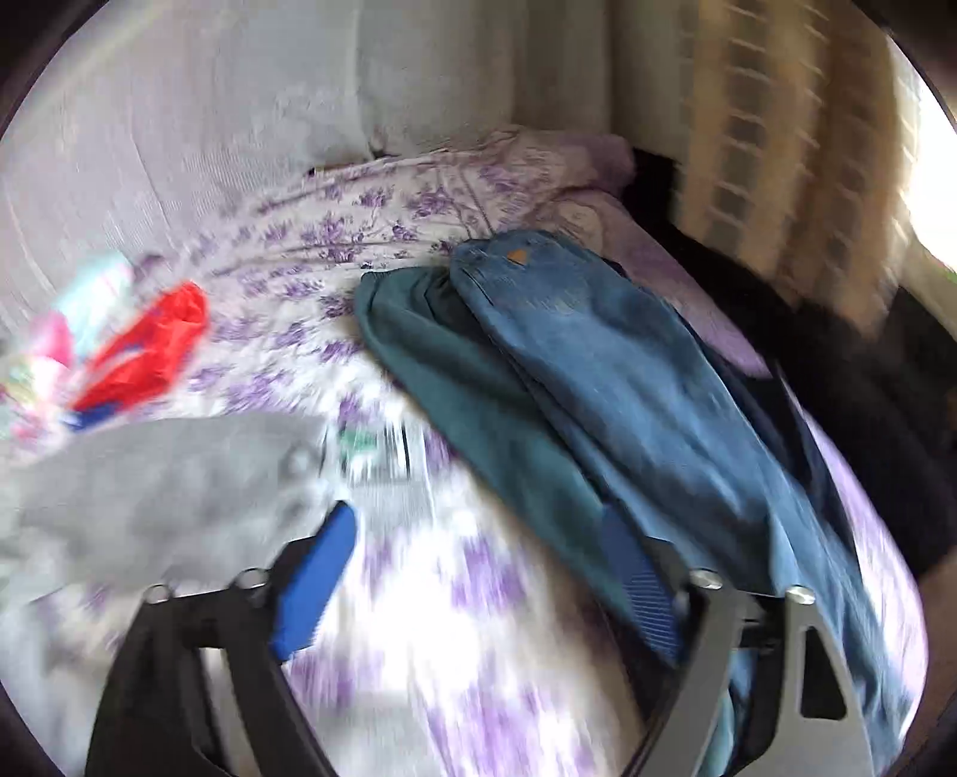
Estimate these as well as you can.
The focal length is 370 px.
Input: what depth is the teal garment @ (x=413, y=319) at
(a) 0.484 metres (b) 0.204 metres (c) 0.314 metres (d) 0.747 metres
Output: c
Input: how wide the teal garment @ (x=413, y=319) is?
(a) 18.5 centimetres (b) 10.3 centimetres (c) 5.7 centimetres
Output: c
